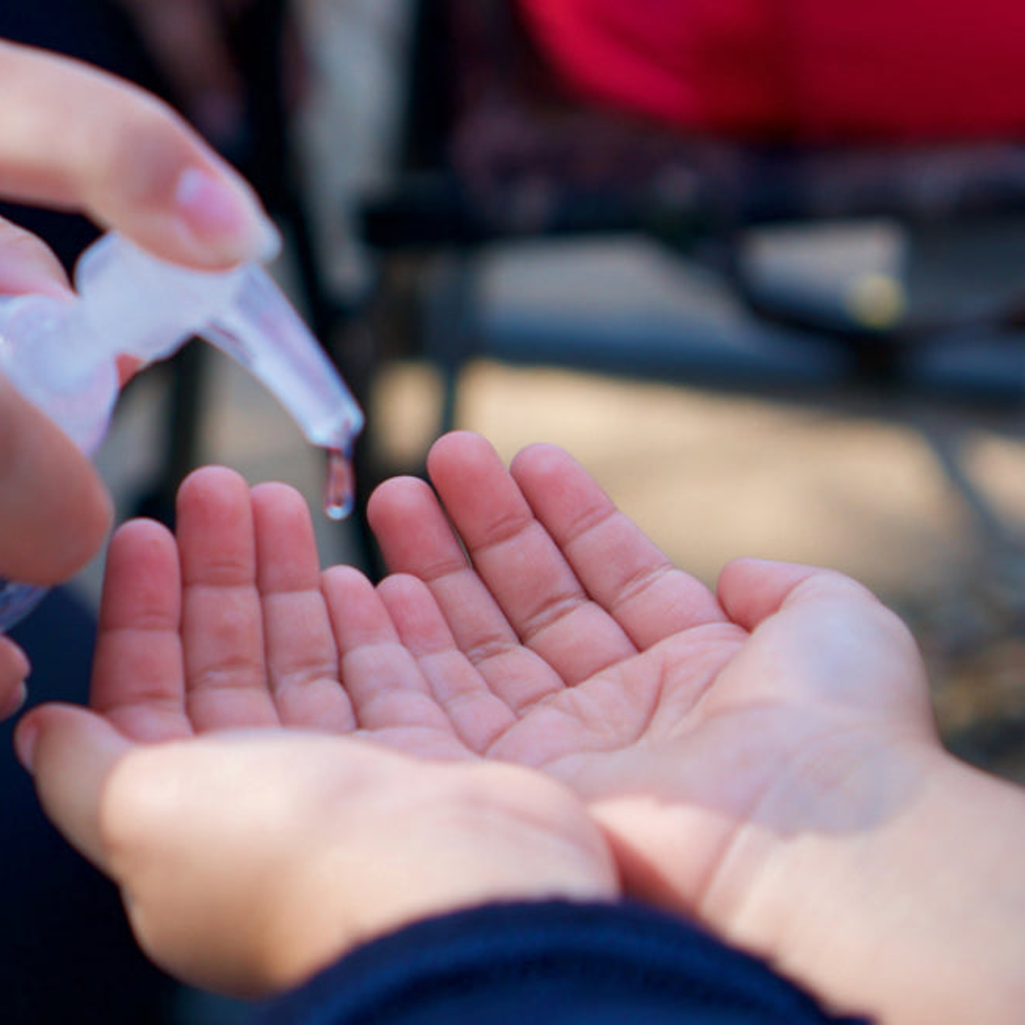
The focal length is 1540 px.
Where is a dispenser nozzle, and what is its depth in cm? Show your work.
Location: (231, 326)
Endpoints: (90, 249), (359, 427)
Apparent span = √((359 − 90)² + (427 − 249)²) = 323 px
Real span ≈ 4.0 cm
Distance = focal length × real span / apparent span = 1540 × 4.0 / 323 = 19.1 cm
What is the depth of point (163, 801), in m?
0.211
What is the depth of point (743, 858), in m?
0.228
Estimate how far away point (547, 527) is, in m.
0.289
